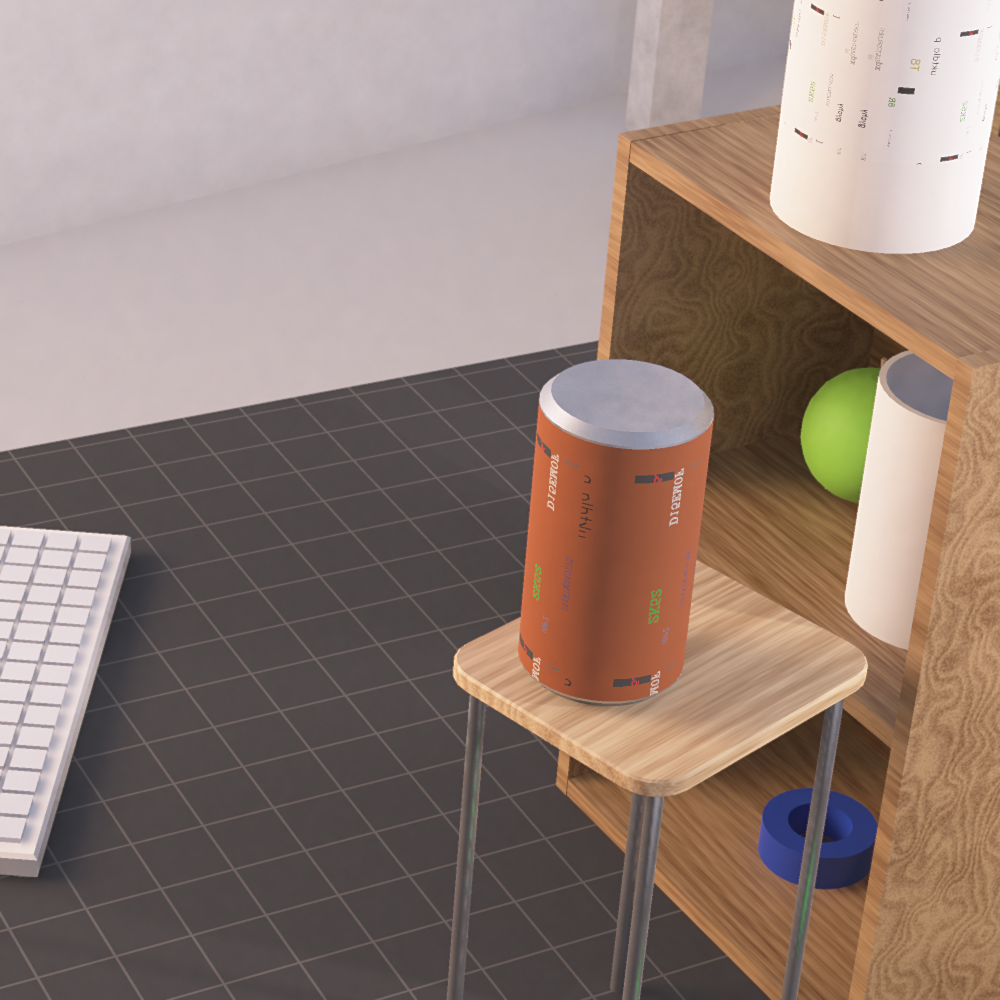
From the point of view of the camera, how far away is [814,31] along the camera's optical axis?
1131mm

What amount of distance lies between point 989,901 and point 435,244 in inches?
119.90

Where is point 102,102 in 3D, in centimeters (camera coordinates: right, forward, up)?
(-58.8, 411.4, 58.8)

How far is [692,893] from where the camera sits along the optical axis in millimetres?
1344

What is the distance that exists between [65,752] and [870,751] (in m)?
0.417

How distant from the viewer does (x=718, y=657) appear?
1.118 metres

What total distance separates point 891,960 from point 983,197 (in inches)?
13.28

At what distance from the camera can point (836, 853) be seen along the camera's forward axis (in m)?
1.348

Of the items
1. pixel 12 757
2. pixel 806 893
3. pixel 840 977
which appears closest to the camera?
pixel 806 893

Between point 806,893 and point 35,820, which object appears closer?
point 806,893

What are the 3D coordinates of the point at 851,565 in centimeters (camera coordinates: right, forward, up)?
(15.7, 123.8, -2.9)

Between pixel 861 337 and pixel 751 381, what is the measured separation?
0.219ft

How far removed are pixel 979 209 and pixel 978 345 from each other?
5.26 inches

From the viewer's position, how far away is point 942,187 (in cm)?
114.8

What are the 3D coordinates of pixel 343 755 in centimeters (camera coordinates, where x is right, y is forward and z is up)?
(-8.1, 143.9, -13.2)

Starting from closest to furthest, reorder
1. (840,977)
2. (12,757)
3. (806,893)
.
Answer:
(806,893) < (840,977) < (12,757)

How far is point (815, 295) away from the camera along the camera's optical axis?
53.08 inches

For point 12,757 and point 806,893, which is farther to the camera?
point 12,757

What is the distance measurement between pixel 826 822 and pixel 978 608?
27.4cm

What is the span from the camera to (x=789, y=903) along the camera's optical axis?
4.403 ft

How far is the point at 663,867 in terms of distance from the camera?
1.360 m

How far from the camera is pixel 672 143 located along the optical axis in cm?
124.3

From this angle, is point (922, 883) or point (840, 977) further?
point (840, 977)
